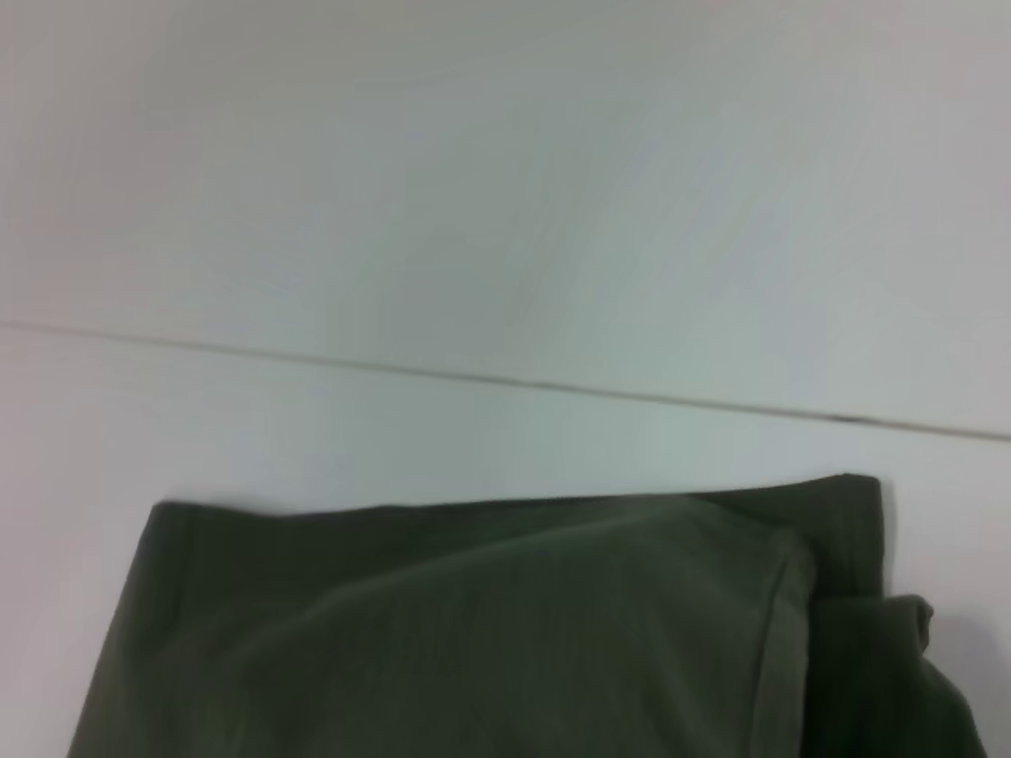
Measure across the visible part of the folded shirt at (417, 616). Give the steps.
Real size: about 28.6 cm
Opposite edges: (114, 616), (931, 616)
Size in pixels = 931 - 114 = 817 px
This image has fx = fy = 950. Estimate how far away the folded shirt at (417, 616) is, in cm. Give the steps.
Depth = focal length * real size / size in pixels = 950 * 28.6 / 817 = 33.3 cm
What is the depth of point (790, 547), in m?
0.31
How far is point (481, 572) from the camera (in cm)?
33.3
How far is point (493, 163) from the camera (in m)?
0.47
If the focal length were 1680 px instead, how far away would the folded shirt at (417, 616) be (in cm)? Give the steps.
Depth = focal length * real size / size in pixels = 1680 * 28.6 / 817 = 58.8 cm
